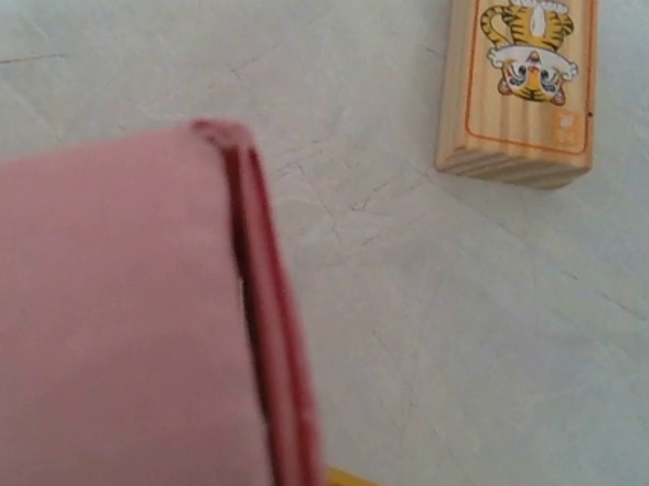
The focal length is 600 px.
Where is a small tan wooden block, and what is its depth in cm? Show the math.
Location: (519, 88)
Edge pixels: (449, 44), (594, 58)
Size in pixels = √((594 − 449)² + (58 − 44)²) = 146 px
True size ≈ 3.1 cm
Distance from the camera = focal length × true size ÷ size in pixels = 600 × 3.1 ÷ 146 = 12.7 cm
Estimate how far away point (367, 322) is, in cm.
13.0
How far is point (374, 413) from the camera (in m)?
0.12
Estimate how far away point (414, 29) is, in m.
0.15
